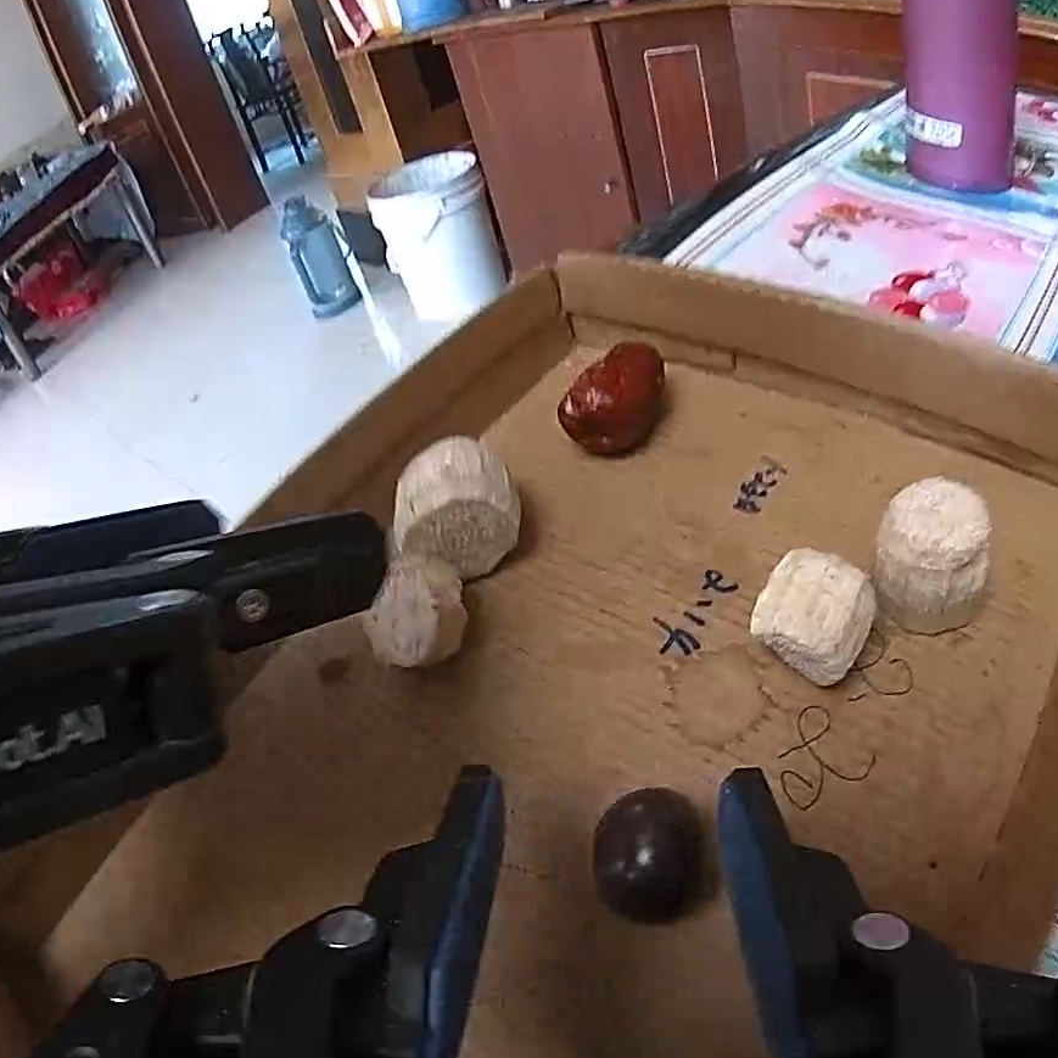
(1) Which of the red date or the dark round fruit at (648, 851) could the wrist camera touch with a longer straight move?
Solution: The red date.
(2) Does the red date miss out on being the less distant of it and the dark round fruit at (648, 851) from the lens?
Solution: Yes.
